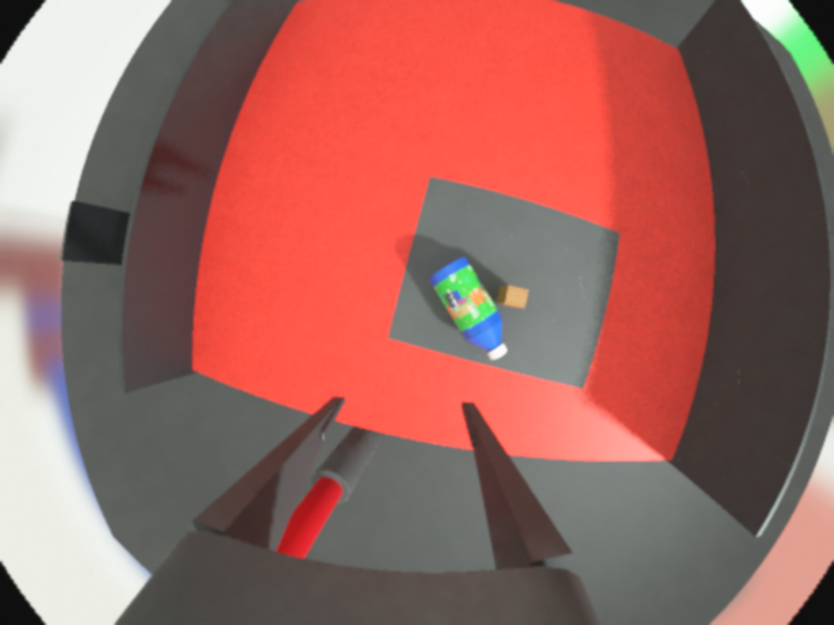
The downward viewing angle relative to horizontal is 82°.
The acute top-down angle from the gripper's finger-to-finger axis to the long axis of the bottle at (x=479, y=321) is 57°.
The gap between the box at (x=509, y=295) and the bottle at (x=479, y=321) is 0.9 cm.
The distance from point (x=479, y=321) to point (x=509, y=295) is 5.9 cm.
